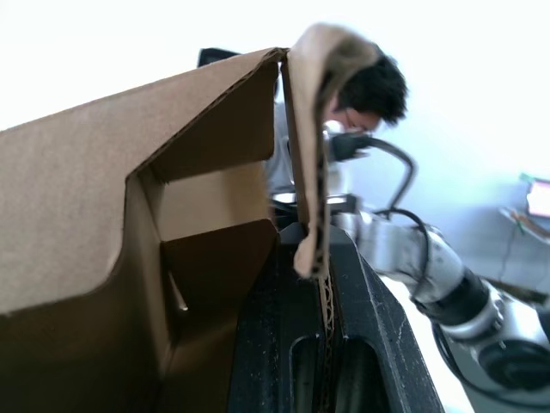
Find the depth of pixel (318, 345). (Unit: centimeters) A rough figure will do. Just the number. 6
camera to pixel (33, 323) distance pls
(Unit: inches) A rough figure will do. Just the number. 3
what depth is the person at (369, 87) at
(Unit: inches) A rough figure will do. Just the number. 36
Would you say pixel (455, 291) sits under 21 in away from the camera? Yes
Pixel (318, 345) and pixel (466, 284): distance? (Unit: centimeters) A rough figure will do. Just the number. 33
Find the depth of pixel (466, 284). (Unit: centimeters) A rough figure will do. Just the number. 33
